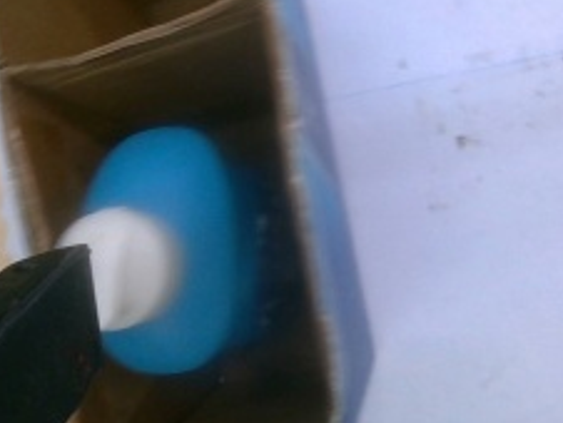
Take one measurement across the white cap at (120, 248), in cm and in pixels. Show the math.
Real size ≈ 3.3 cm
Edge pixels: (103, 210), (153, 316)
Size in pixels = sqrt((153 - 103)^2 + (316 - 210)^2) = 117 px
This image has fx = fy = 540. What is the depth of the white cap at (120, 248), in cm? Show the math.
Distance = focal length * real size / size in pixels = 540 * 3.3 / 117 = 15.2 cm
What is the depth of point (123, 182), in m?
0.169
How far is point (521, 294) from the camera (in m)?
0.312
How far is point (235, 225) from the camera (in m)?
0.187
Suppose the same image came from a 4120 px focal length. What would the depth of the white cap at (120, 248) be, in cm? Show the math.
Distance = focal length * real size / size in pixels = 4120 * 3.3 / 117 = 116.2 cm
